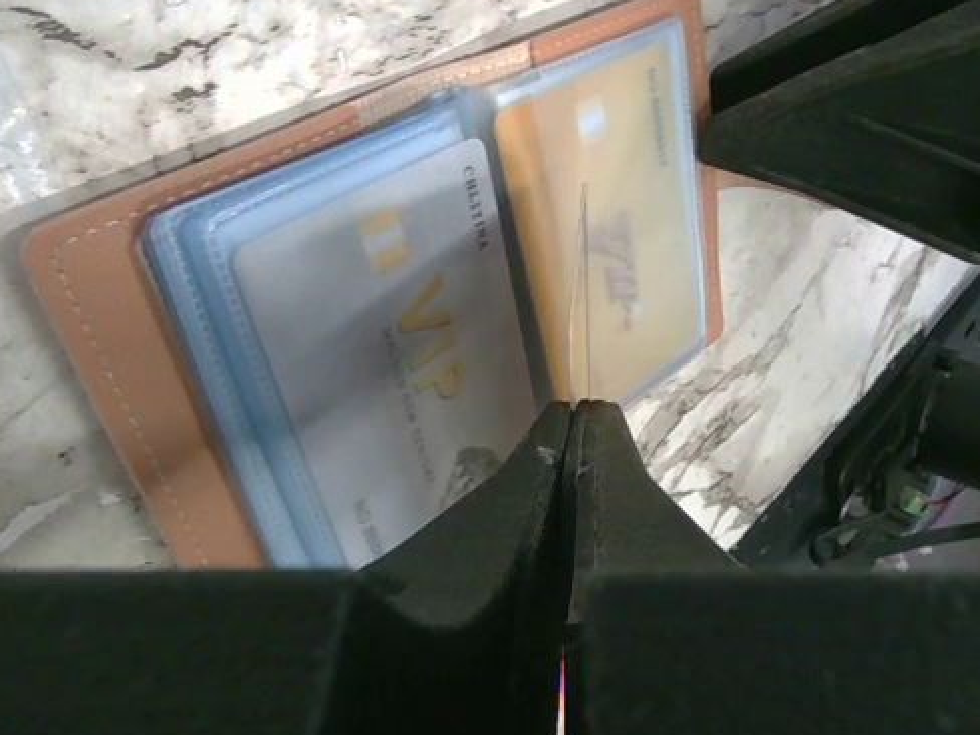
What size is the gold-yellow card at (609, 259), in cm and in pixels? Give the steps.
Actual size ≈ 9.0 cm
Endpoints: (584, 55), (626, 398)
Size in the image = sqrt((626 - 584)^2 + (398 - 55)^2) = 346 px
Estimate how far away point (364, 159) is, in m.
0.157
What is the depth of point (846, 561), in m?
0.435
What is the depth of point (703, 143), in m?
0.224
